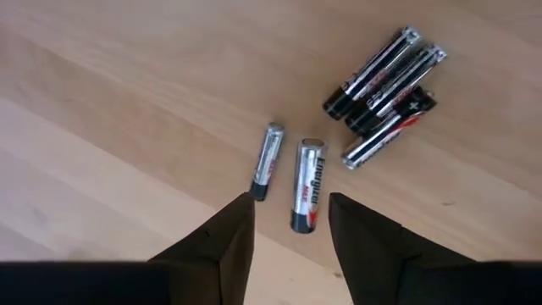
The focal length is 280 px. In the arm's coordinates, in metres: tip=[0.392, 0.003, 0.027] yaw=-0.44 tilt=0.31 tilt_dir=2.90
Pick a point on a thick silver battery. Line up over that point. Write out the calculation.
Thick silver battery: at (309, 184)
Where the gripper would land: (308, 179)
Error right in the image ≈ 0.000 m
Error up in the image ≈ -0.002 m
Image right, in the arm's axes = (cos(yaw), sin(yaw)) = (cos(-0.44), sin(-0.44)) = (0.905, -0.426)
Image up, in the arm's axes = (-sin(yaw), cos(yaw)) = (0.426, 0.905)
Move = error right · image right + error up · image up = 0.000 · (0.905, -0.426) + (-0.002) · (0.426, 0.905) = (-0.001, -0.002) m
Goal = tip + move = (0.392, 0.003) + (-0.001, -0.002) = (0.391, 0.001) m
Distance to move = √((-0.001)² + (-0.002)²) = 0.002 m
Lined up before the move (within 0.02 m)? 0.002 < 0.02, so yes
